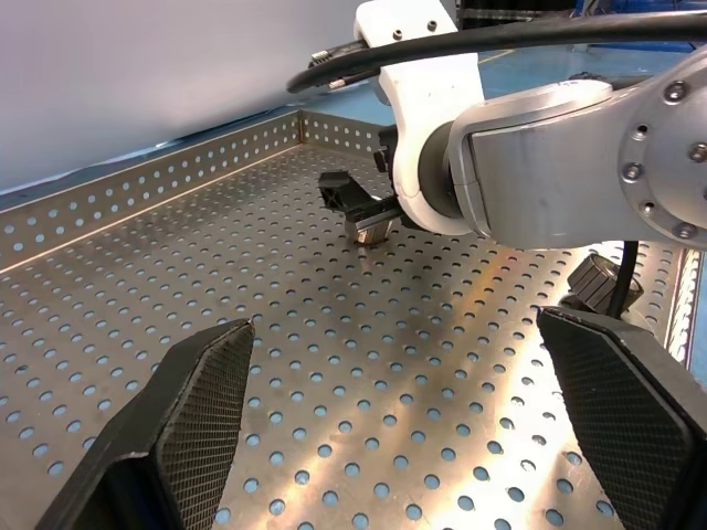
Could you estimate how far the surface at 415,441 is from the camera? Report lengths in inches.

about 8.1 inches

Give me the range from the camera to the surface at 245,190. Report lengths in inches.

about 16.6 inches

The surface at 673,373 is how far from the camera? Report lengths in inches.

about 2.7 inches

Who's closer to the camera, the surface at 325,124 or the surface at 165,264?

the surface at 165,264

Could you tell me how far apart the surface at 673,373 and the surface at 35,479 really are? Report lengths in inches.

about 9.6 inches

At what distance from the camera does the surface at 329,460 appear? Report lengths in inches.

about 7.7 inches

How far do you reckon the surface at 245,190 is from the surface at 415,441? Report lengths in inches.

about 11.9 inches

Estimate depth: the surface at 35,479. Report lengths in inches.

about 7.6 inches

